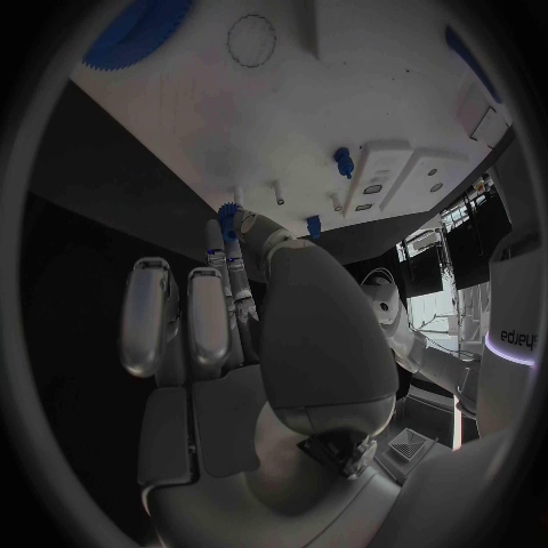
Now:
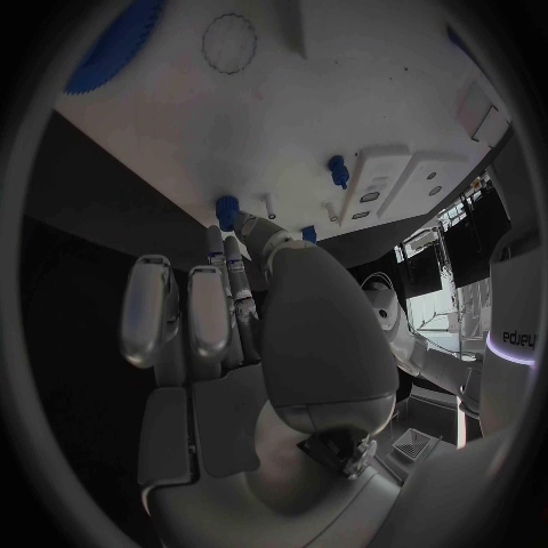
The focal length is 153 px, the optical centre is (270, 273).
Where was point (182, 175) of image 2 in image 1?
[197, 158]
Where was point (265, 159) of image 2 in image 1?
[276, 147]
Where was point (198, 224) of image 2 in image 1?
[207, 207]
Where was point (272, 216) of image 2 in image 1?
[281, 201]
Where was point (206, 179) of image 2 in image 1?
[219, 163]
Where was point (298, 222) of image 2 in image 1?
[304, 210]
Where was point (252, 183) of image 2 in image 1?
[263, 169]
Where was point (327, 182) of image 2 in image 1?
[332, 172]
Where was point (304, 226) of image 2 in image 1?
[309, 215]
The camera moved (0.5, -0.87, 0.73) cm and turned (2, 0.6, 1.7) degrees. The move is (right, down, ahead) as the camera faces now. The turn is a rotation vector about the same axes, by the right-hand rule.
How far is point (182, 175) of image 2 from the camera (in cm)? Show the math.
Match in image 1: (197, 158)
Lens distortion: too large to triangulate
Estimated depth ~ 8.9 cm
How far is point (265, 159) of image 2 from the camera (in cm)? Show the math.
Match in image 1: (276, 147)
Lens distortion: too large to triangulate
Estimated depth ~ 9.6 cm
